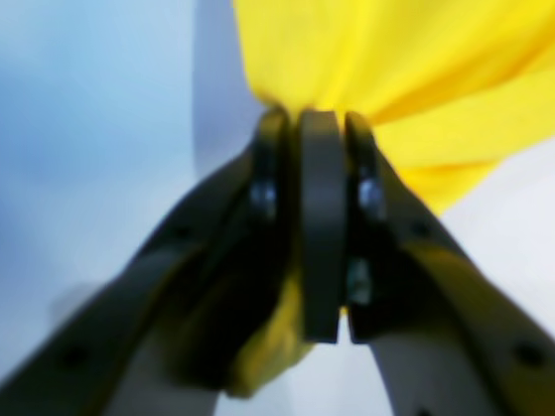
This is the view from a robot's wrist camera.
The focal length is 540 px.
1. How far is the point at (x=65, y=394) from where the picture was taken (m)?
Around 0.059 m.
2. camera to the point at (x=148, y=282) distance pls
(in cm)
The point at (x=148, y=282) sits about 7.6 cm away.
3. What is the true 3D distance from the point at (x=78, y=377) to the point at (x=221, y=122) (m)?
I'd say 0.145 m.
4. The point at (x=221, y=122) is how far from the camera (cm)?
The point at (x=221, y=122) sits about 19.7 cm away.
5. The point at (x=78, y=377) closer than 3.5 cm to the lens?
no
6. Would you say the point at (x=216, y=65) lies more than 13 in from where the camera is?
no
